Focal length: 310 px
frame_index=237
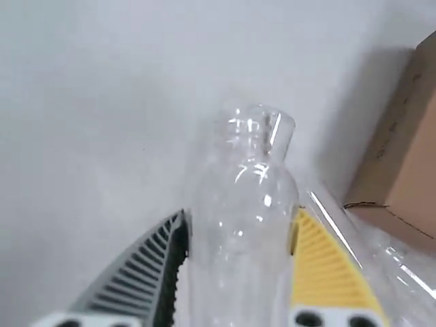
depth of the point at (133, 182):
0.22 m
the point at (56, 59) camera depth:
0.23 m
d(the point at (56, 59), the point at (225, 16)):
0.13 m
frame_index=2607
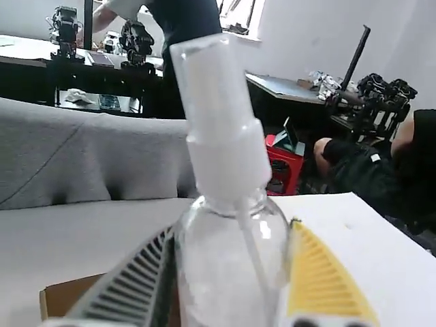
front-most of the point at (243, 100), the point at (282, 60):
the point at (243, 100)
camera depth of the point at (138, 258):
0.10 m
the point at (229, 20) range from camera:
2.79 m
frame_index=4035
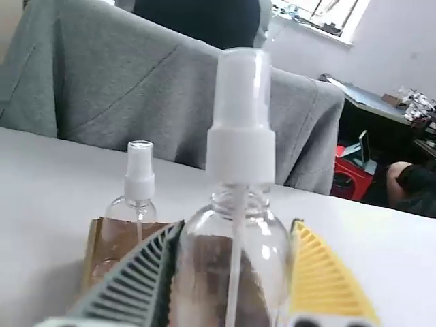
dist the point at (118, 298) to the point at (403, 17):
3.17 m
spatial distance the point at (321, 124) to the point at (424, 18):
2.78 m
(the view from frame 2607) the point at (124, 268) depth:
0.09 m
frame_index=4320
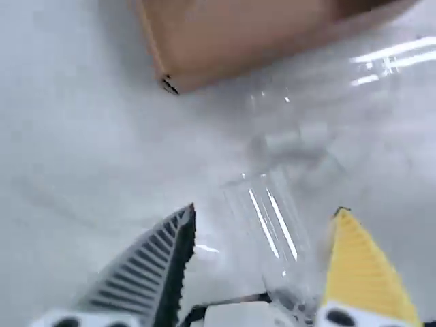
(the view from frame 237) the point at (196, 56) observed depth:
0.24 m
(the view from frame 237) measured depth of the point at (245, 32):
0.24 m
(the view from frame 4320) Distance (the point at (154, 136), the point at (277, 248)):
0.12 m
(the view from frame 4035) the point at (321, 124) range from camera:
0.52 m
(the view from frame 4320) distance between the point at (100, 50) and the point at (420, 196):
0.24 m
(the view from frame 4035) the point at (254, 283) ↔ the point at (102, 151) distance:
0.43 m
